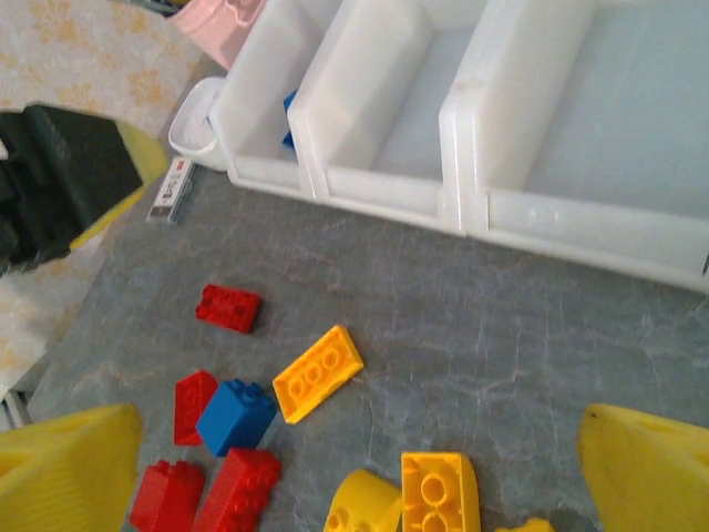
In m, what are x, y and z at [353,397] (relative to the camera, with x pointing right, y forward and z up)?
(-0.003, 0.271, -0.085)

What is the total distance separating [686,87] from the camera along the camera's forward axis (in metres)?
0.222

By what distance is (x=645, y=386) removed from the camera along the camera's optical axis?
0.188 metres

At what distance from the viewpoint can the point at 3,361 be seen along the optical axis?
584 mm

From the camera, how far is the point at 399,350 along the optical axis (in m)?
0.265

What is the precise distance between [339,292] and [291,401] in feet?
0.266

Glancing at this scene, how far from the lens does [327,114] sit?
0.290m

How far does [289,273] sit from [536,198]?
0.676 feet

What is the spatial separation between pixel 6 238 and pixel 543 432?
0.255 metres

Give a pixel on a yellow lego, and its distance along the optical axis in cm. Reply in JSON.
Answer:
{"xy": [440, 493], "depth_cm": 20.4}

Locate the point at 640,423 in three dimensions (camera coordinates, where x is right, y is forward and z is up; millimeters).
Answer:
(52, 80, -30)

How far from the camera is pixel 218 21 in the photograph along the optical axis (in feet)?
1.322

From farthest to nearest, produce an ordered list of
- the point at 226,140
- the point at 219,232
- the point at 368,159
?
the point at 219,232, the point at 226,140, the point at 368,159

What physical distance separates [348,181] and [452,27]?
159 mm

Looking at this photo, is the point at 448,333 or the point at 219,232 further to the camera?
the point at 219,232

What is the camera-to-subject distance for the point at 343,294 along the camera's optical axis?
0.307m

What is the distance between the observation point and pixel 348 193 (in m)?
0.288

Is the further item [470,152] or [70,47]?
[70,47]
